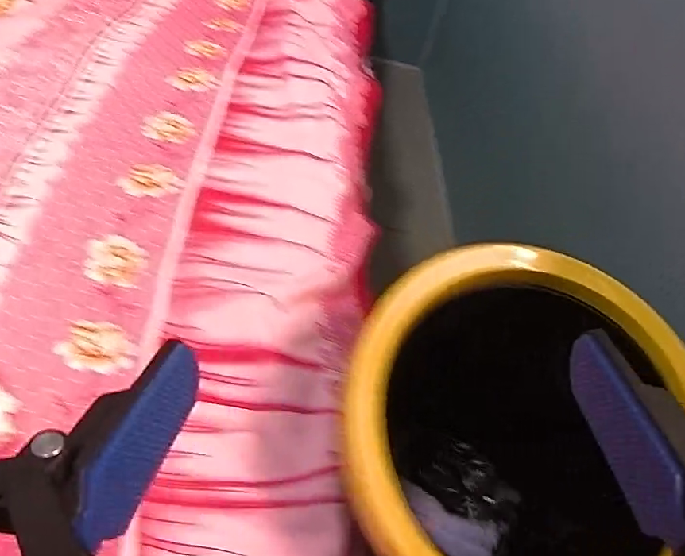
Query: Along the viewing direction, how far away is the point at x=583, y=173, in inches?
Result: Looks like 24.8 inches.
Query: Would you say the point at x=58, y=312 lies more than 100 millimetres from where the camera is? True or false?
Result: True
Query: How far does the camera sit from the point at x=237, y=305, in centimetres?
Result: It's about 34.0 centimetres away.
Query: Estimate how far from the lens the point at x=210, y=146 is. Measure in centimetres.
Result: I'd estimate 45.0 centimetres.
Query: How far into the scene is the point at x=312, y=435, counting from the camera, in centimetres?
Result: It's 30.1 centimetres away.
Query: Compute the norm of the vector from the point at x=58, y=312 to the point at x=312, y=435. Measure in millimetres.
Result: Just about 198 millimetres.
